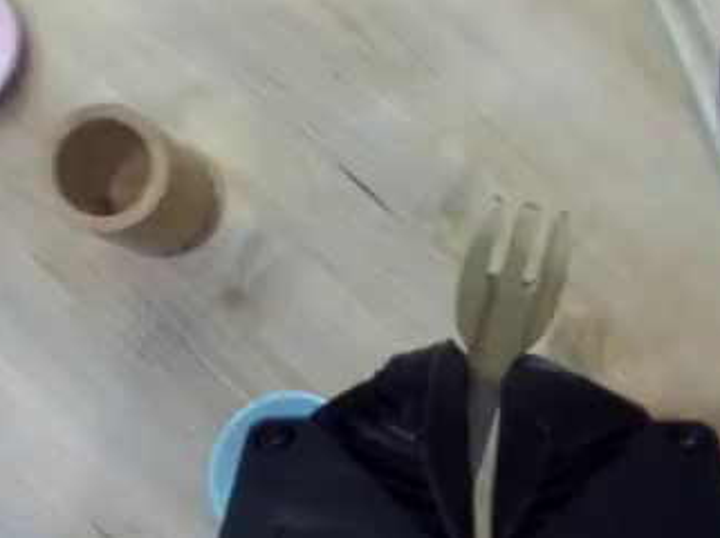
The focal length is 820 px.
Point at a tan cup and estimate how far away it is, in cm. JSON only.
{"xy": [133, 180], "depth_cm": 39.2}
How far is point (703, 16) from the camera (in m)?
0.406
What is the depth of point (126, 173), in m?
0.389
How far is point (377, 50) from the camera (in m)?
0.417
